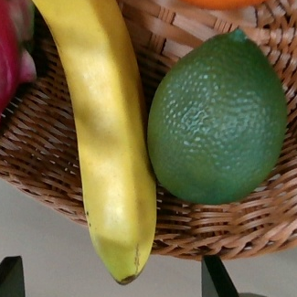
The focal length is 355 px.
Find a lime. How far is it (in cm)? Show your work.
Position in the image: (217, 130)
Opposite edges: (152, 167), (281, 82)
Apparent span = √((281 - 152)² + (167 - 82)²) = 154 px
True span ≈ 7.1 cm
Distance from the camera = focal length · true span / apparent span = 355 · 7.1 / 154 = 16.4 cm
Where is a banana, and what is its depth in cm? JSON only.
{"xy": [101, 100], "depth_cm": 17.8}
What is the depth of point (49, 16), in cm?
18.0
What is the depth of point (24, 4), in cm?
19.3
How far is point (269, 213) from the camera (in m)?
0.17
